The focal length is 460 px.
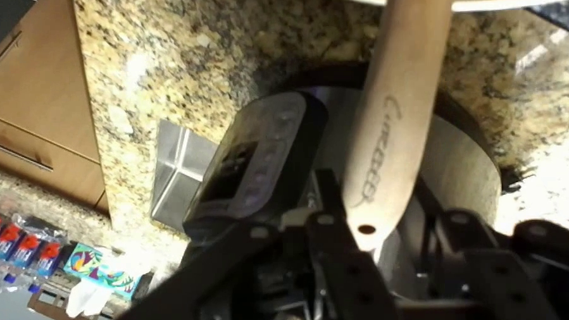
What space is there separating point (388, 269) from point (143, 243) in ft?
3.404

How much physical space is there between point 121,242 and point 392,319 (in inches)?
51.90

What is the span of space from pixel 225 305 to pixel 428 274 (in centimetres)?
6.8

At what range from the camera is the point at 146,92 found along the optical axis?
538 millimetres

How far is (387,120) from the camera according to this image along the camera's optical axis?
5.34 inches

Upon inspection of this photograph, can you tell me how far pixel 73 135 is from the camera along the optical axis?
129.4cm

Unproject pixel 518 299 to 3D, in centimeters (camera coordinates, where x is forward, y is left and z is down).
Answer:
(8.9, -4.5, 2.7)

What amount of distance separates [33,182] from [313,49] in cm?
108.6

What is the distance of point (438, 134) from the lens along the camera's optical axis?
0.331m

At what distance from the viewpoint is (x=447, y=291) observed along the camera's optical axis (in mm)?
117

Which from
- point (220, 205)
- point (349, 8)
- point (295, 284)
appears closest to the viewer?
point (295, 284)

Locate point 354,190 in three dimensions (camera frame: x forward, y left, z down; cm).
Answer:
(14.5, -2.2, 1.0)

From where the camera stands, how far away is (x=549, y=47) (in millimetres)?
306

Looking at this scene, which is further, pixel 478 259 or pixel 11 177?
pixel 11 177

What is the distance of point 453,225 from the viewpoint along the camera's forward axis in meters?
0.125

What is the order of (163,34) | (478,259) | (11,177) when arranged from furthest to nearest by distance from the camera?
(11,177) > (163,34) > (478,259)

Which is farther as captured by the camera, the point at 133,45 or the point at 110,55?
the point at 110,55

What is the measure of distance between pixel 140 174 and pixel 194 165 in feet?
0.511

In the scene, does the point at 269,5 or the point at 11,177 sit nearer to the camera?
the point at 269,5

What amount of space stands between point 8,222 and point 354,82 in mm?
1502

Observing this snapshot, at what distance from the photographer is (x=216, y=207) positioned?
315 millimetres

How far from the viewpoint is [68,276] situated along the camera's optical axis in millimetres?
1542

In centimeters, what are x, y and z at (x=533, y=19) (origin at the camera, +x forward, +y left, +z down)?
(29.3, -15.7, -8.9)
